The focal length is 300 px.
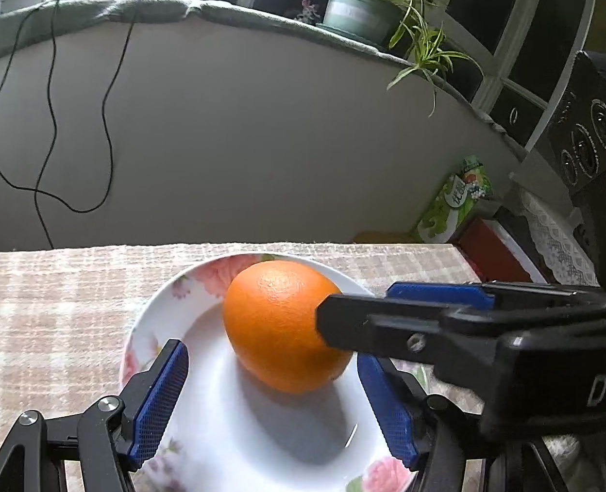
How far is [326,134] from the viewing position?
21.12 inches

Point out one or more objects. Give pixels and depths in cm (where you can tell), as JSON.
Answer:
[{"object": "potted plant", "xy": [366, 7]}, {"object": "white flowered plate", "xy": [260, 482], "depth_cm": 11.3}, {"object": "large orange", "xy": [279, 327], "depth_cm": 13.0}]

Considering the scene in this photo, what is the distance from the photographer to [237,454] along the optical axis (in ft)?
0.409

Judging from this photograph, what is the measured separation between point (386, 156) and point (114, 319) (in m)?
0.621

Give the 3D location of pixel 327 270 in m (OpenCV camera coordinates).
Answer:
(0.018, 0.018, 0.213)

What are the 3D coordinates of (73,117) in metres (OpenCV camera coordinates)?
(-0.323, -0.196, 0.306)

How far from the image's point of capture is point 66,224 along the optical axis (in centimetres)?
41.4

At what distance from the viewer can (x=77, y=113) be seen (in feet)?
1.008

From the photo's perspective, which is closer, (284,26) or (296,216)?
(284,26)

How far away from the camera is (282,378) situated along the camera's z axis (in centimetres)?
13.2

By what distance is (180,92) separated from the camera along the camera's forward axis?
374mm

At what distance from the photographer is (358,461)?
13.4 cm

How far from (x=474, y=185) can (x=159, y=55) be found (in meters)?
0.770

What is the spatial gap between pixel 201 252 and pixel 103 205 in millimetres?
352

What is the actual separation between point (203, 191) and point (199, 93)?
0.188m

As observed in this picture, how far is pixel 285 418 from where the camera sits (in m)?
0.152

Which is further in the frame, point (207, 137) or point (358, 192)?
point (358, 192)

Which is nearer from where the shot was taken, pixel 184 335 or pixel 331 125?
pixel 184 335
